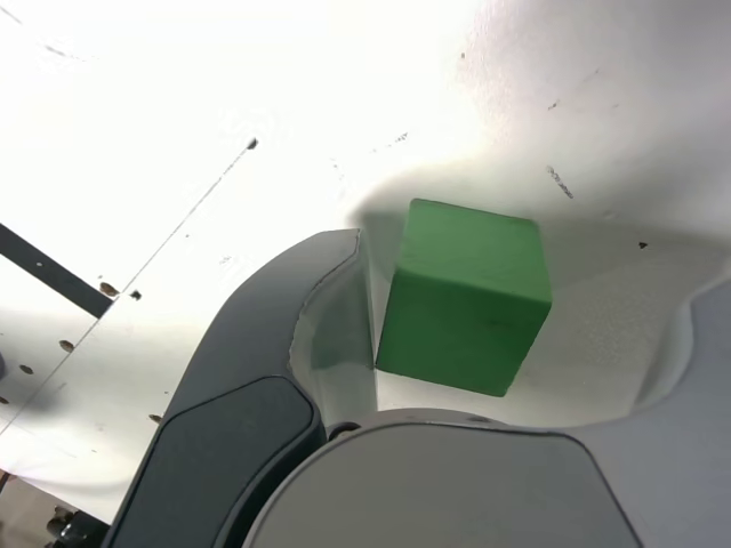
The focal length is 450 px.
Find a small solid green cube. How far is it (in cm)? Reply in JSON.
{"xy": [468, 307], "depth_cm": 11.0}
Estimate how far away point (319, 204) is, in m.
0.15
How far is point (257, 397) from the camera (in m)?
0.07
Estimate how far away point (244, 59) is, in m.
0.13
